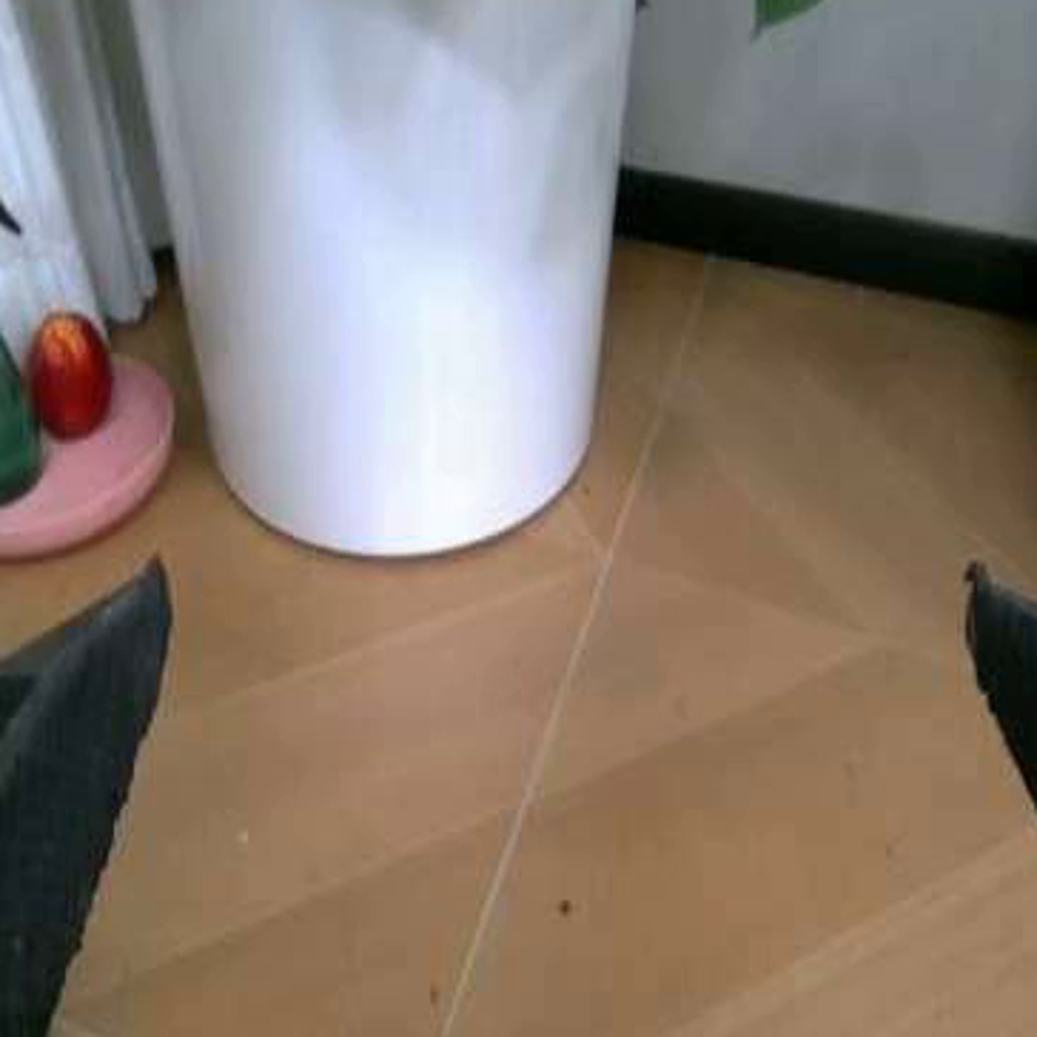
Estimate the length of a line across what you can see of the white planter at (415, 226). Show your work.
Real span ~ 32.5 cm
Edges: (175, 226), (611, 226)
Span in pixels = 611 - 175 = 436 px
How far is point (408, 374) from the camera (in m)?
0.641
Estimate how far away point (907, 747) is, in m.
0.601
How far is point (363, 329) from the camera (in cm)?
62.4
